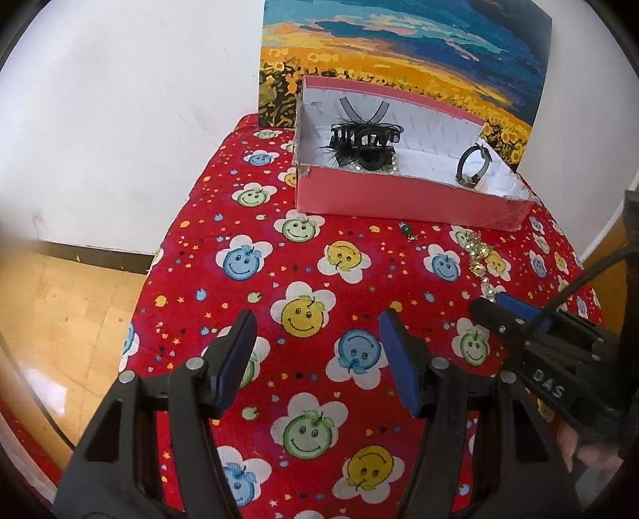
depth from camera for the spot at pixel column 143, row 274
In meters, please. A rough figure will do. Approx. 0.76 meters
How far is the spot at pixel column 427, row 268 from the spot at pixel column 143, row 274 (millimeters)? Approx. 938 millimeters
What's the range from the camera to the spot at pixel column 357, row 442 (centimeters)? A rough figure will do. Approx. 10 centimeters
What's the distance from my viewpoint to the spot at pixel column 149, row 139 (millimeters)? Approx. 381 millimeters
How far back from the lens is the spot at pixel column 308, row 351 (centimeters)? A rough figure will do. Approx. 14 centimeters
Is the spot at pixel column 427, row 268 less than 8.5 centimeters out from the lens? No
